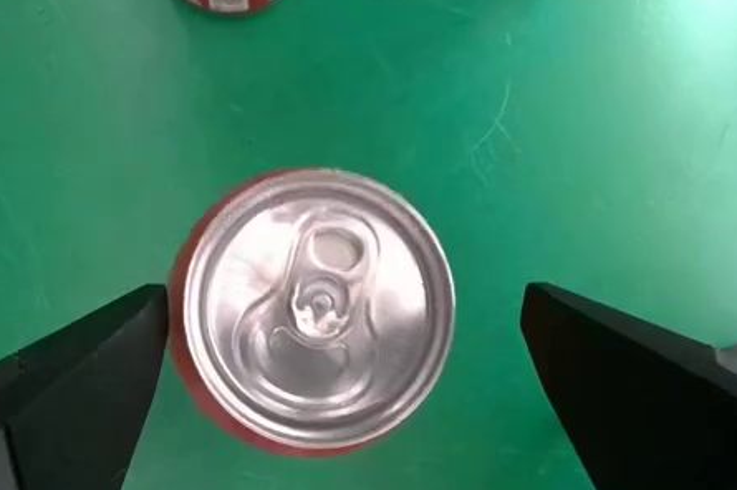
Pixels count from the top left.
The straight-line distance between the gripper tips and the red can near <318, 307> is 0.009 metres.
